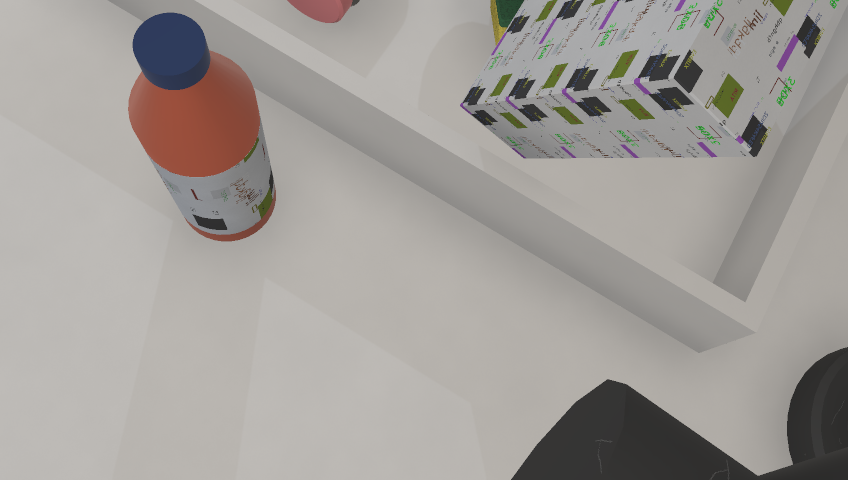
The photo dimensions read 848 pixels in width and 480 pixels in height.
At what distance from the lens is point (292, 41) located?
0.470 m

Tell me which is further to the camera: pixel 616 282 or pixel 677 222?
pixel 677 222

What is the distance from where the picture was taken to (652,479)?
0.159 m

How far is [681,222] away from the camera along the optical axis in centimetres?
54.1

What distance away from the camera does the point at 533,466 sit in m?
0.220

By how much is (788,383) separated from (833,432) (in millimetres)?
48

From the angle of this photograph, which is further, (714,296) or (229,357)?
(229,357)

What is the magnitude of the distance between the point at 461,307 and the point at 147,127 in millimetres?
228

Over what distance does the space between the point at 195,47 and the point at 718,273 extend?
365 mm

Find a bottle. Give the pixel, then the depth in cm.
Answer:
(201,129), 36.9 cm

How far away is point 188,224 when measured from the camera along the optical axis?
509mm

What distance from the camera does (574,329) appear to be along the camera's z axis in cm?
51.5

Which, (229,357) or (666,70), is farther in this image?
(229,357)

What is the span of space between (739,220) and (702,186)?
0.034 m

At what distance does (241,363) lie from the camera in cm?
48.7

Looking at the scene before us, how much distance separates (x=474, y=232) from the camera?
527 mm

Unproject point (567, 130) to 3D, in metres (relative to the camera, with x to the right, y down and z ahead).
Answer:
(0.076, -0.058, 0.423)

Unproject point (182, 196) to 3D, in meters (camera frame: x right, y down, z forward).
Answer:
(-0.132, -0.024, 0.435)
